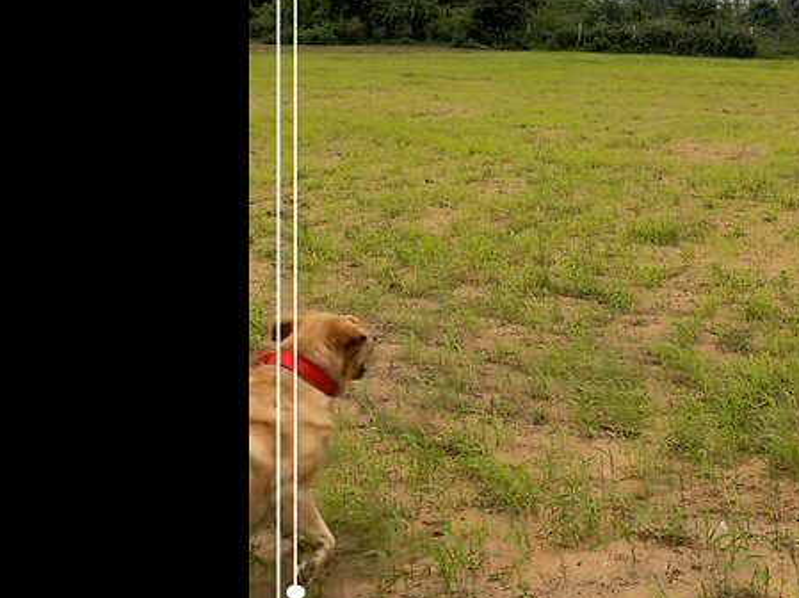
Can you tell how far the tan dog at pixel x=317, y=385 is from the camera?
325.6 centimeters.
